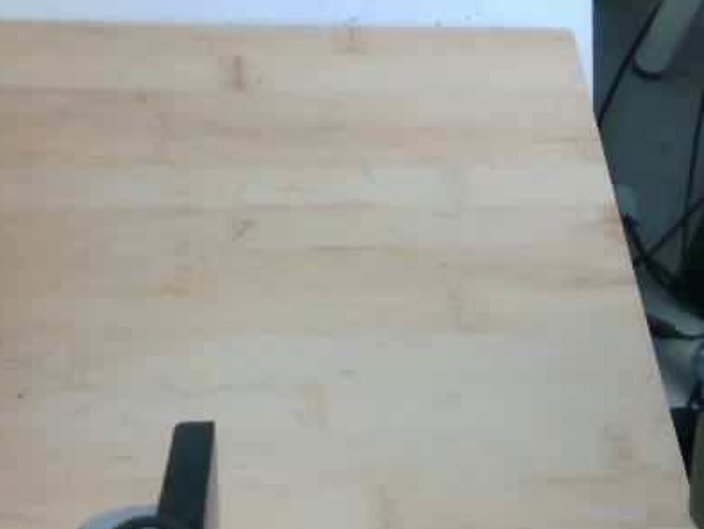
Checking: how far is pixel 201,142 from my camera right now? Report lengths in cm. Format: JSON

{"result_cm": 54.0}

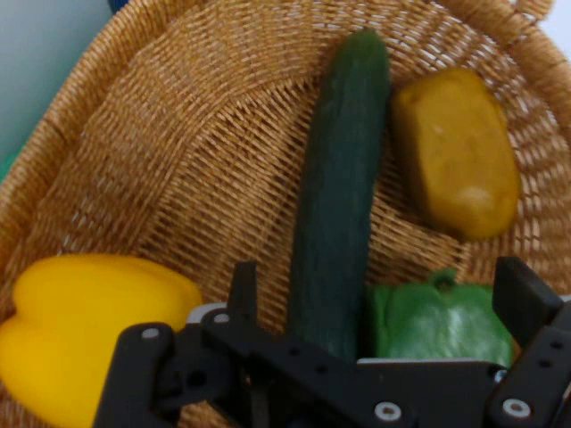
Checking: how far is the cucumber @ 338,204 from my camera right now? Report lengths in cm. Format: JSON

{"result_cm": 26.9}

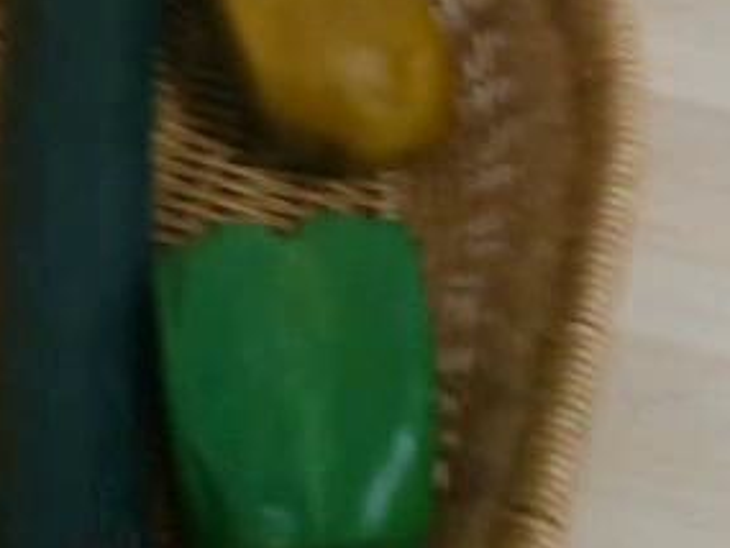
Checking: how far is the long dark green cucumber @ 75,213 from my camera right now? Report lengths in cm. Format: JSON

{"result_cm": 36.2}

